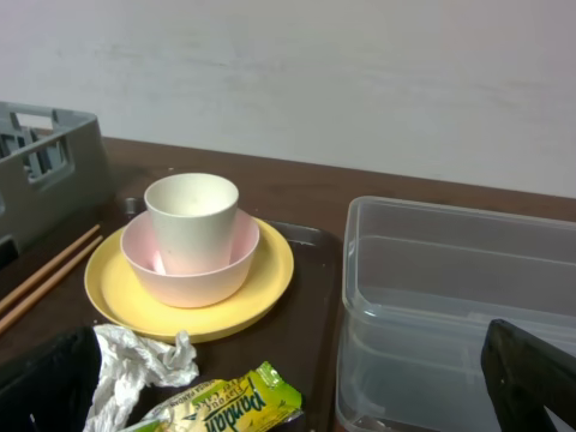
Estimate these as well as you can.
If you covered the left half of this photo with your hand, would most of the plate at <125, 304> still be visible? No.
Is the plate at <125, 304> neither left of the centre nor in the exact middle of the photo? No.
